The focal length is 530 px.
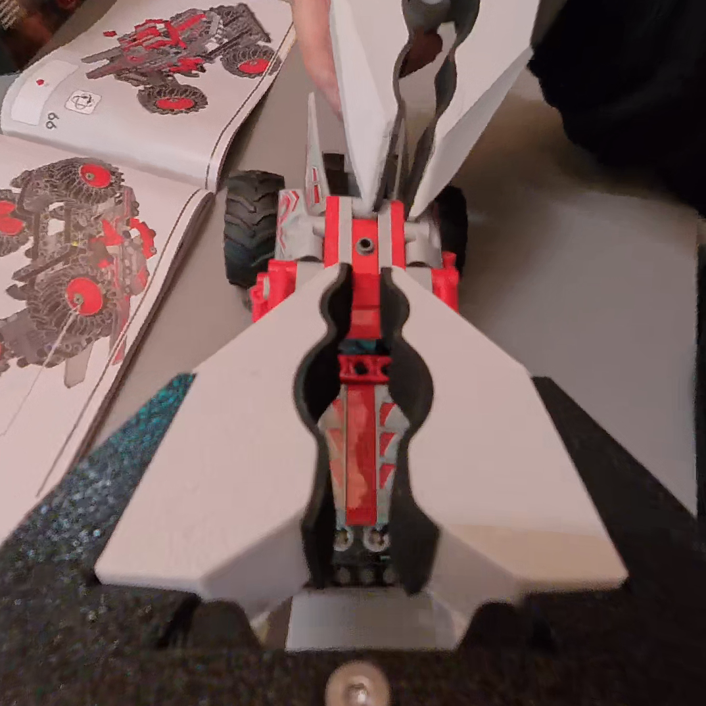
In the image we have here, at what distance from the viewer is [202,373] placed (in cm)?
9.8

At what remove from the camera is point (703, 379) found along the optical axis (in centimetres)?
28.0

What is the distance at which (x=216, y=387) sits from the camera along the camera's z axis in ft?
0.310

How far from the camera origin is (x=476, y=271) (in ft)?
0.972

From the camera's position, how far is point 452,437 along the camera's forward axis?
84 millimetres

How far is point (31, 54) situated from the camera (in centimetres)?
33.2

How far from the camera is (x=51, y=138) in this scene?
0.299 m

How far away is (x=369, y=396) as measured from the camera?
153 mm

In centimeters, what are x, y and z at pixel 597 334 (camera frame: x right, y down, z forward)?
(13.3, -1.1, 28.6)

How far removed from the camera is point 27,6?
316 mm

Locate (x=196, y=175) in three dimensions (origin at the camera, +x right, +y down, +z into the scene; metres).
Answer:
(-0.088, -0.101, 0.297)
